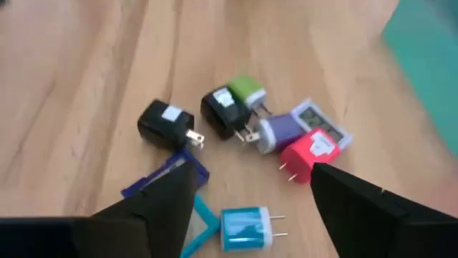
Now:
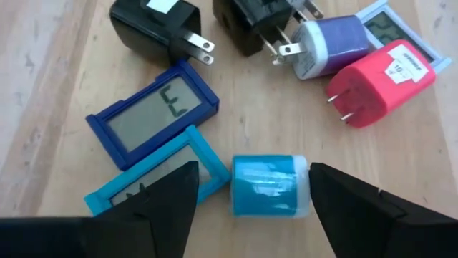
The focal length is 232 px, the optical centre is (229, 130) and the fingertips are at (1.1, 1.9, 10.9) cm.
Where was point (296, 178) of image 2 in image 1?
[262, 221]
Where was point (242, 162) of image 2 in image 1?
[227, 213]
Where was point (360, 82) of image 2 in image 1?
[296, 157]
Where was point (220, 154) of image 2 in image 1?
[212, 209]
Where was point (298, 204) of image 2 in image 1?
[264, 239]
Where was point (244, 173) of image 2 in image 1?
[229, 220]
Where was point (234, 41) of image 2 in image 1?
[216, 131]
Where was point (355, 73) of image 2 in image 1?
[292, 151]
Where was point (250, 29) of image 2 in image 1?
[226, 127]
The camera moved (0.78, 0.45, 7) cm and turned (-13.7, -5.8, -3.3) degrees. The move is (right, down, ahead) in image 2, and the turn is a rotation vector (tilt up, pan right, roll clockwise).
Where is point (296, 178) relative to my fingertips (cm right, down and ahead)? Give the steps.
Same point in image 1: (262, 221)
Lens distortion: small
Without the rotation = (262, 221) rotated by (13.7, 5.8, 3.3) degrees = (280, 165)
Shift in x = 280 - 296 = -16 px
Pixels from centre = 280 - 229 = 51 px
Depth = (focal length × move right - pixels from centre × move ahead) / shift = (232 × 0.78 - 51 × 7) / (-16) = (180.96 - 357) / (-16) = -176.04 / (-16) = 11.0 cm
Right of the camera = (x - centre x) × depth / focal length = (296 - 229) × 11.0 / 232 = 3.2 cm
Down from the camera = (y - centre y) × depth / focal length = (178 - 130) × 11.0 / 232 = 2.3 cm
From the fingertips = (right, down, depth) - fingertips = (3.2, 2.3, 11.0) - (1.1, 1.9, 10.9) = (2.1, 0.4, 0.1) cm
Would the fingertips close on that exact spot? maybe
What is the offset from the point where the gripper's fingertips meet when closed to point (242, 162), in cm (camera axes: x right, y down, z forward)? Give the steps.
Same point in image 1: (227, 213)
Lens distortion: small
Without the rotation = (227, 213) rotated by (13.7, 5.8, 3.3) degrees = (247, 155)
Shift in y = 155 - 162 = -7 px, too small to triangulate
Depth by eye ≈ 10.8 cm
Right of the camera = (x - centre x) × depth / focal length = (242 - 229) × 10.8 / 232 = 0.6 cm
Down from the camera = (y - centre y) × depth / focal length = (162 - 130) × 10.8 / 232 = 1.5 cm
From the fingertips = (right, down, depth) - fingertips = (0.6, 1.5, 10.8) - (1.1, 1.9, 10.9) = (-0.5, -0.4, -0.1) cm
Would the fingertips close on that exact spot? yes
